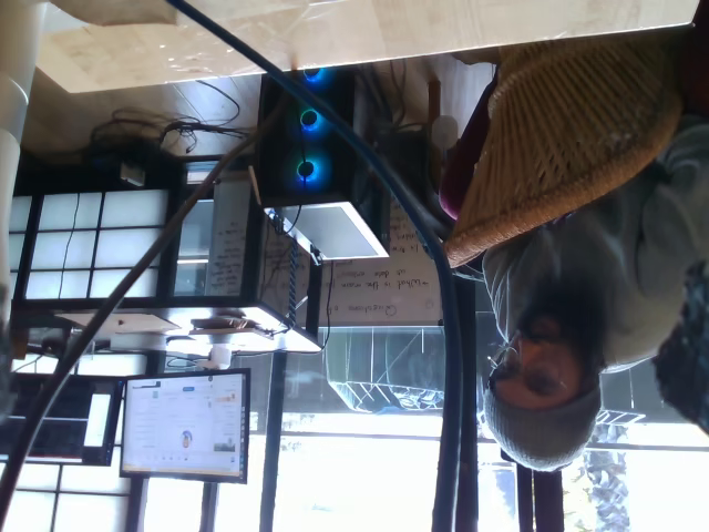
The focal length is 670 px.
Question: how much farther is pixel (170, 257) compared to pixel (566, 243)
Answer: Roughly 1.25 m

Question: how much farther is pixel (373, 276) compared to pixel (507, 114)
Answer: Roughly 1.25 m

Question: how much farther is pixel (670, 500) compared to pixel (537, 497)
Answer: Roughly 0.71 m

